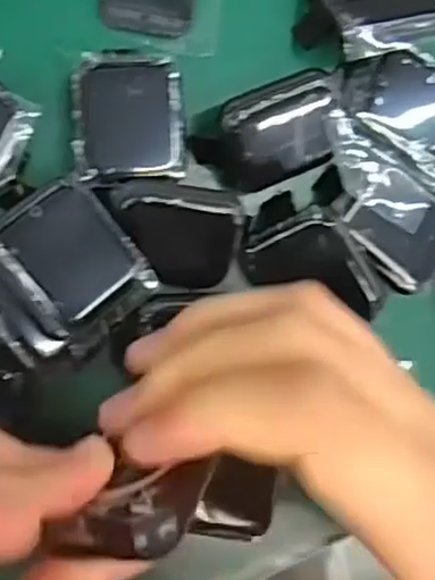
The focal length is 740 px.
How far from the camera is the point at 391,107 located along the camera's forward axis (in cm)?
25.4

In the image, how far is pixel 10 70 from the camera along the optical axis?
23.6 centimetres

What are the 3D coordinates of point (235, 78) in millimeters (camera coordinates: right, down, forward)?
(7, -75, 254)

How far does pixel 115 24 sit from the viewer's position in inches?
9.62

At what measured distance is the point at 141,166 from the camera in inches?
9.25

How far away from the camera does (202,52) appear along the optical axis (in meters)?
0.251

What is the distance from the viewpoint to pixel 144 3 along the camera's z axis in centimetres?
24.7

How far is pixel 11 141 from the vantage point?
8.82 inches

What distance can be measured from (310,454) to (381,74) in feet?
0.494

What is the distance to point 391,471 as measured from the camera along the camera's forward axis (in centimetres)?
15.0

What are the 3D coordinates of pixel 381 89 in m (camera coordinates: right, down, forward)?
(0.056, -0.070, 0.252)

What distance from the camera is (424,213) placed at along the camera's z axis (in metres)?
0.256

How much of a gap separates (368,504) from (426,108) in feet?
0.507

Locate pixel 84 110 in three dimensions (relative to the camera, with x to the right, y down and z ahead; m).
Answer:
(-0.042, -0.057, 0.227)
